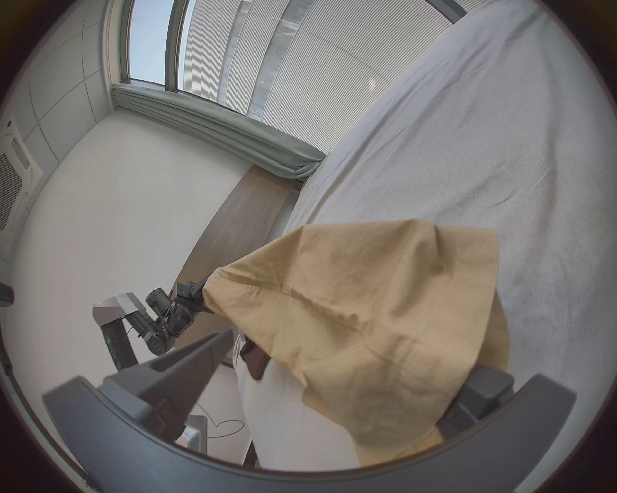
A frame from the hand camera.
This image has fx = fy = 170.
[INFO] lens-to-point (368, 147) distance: 0.439 m.
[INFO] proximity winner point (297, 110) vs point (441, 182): Point (441, 182).
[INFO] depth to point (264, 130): 1.057 m.
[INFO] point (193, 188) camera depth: 1.063 m.
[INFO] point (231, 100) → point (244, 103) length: 0.124 m.
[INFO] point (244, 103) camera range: 0.992 m.
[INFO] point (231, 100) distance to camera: 0.971 m.
